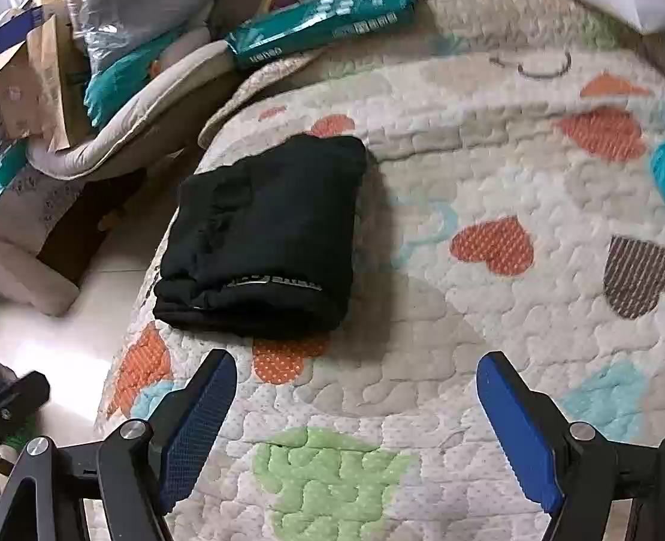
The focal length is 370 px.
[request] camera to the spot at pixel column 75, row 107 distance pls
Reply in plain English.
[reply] The z-distance from the camera to the spot at pixel column 75, row 107 is 65.1cm.
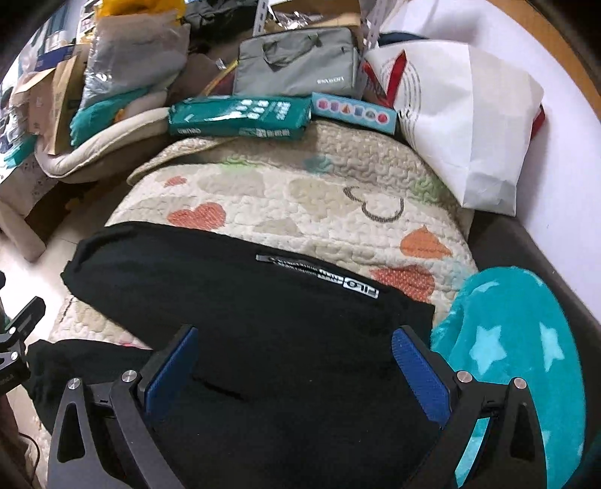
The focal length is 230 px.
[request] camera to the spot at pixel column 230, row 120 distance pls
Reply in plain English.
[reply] The z-distance from the camera to the spot at pixel column 230, row 120 is 39.7cm.
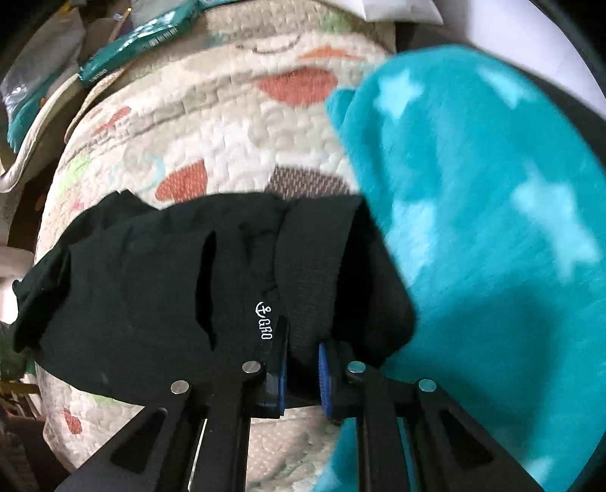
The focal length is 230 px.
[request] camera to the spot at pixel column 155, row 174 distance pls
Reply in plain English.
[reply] The z-distance from the camera to the spot at pixel column 155, row 174 is 21.7cm.
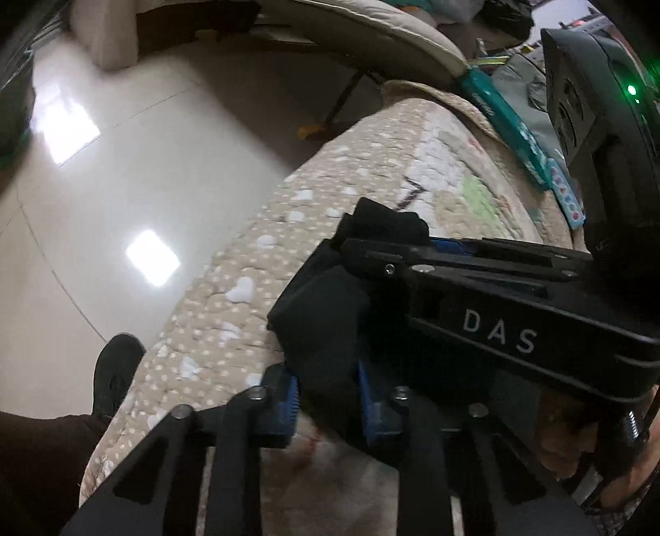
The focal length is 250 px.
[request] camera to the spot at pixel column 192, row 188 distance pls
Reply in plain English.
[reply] The z-distance from the camera to the spot at pixel column 192, row 188 is 44.9cm.
